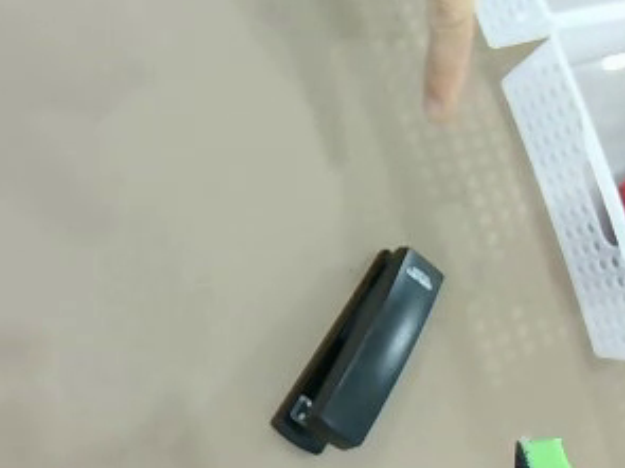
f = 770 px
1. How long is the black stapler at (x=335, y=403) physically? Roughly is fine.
Approximately 5 inches.
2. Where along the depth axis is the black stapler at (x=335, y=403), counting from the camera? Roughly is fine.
That's 14 inches.
